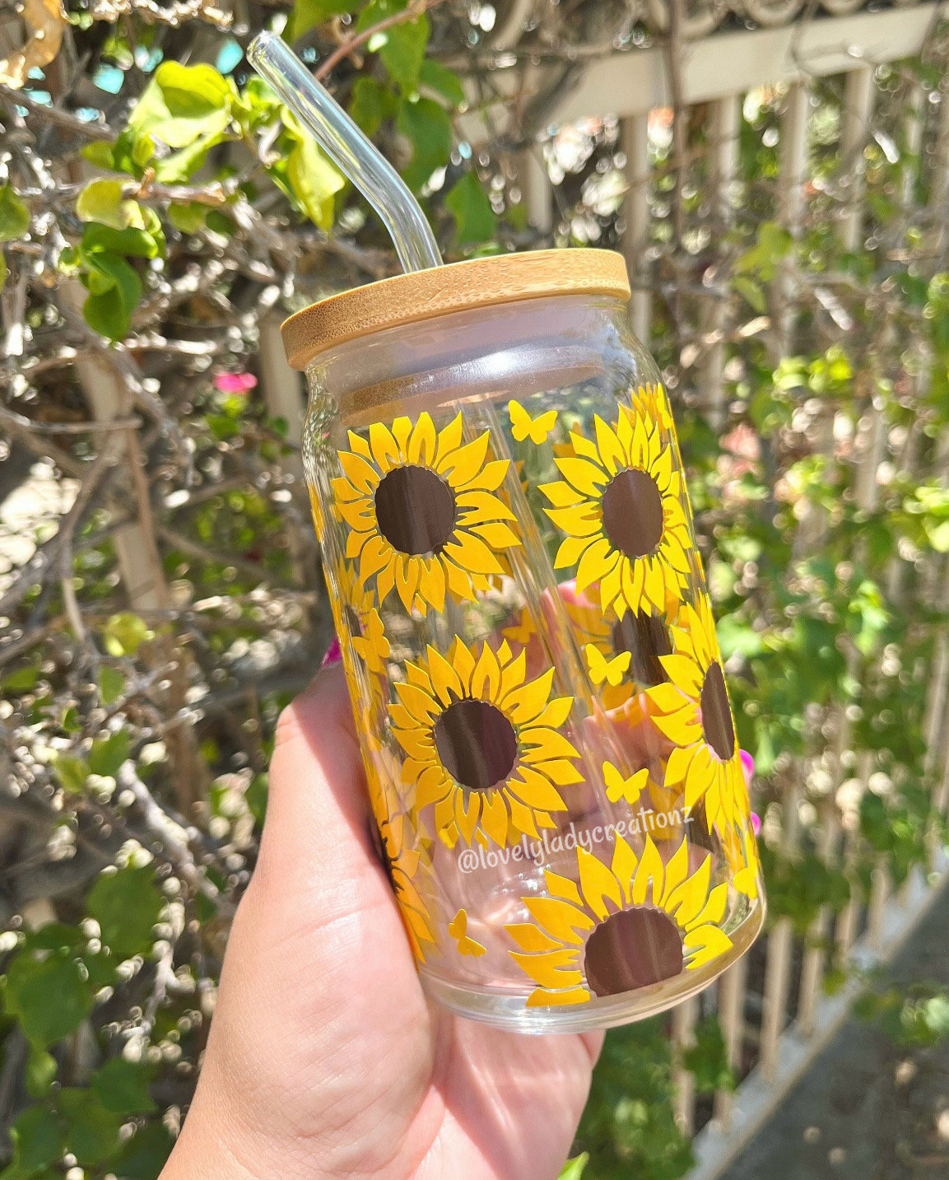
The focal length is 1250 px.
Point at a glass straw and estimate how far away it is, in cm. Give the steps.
Location: (346, 149)
Edges: (257, 35), (439, 264)
Size in pixels = sqrt((439 - 257)^2 + (264 - 35)^2) = 293 px
Actual size: about 5.6 cm
Distance from the camera = focal length * actual size / size in pixels = 1250 * 5.6 / 293 = 23.9 cm
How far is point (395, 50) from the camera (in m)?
0.28
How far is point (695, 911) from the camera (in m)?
0.25
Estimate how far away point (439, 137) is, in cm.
29.6
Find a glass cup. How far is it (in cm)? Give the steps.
Location: (525, 640)
Edges: (448, 268), (607, 1023)
Size in pixels = sqrt((607 - 448)^2 + (1023 - 268)^2) = 772 px
Actual size: about 15.4 cm
Distance from the camera = focal length * actual size / size in pixels = 1250 * 15.4 / 772 = 24.9 cm
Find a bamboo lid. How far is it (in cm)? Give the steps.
Location: (450, 294)
Edges: (281, 329), (622, 258)
Size in pixels = sqrt((622 - 281)^2 + (329 - 258)^2) = 348 px
Actual size: about 6.5 cm
Distance from the camera = focal length * actual size / size in pixels = 1250 * 6.5 / 348 = 23.3 cm
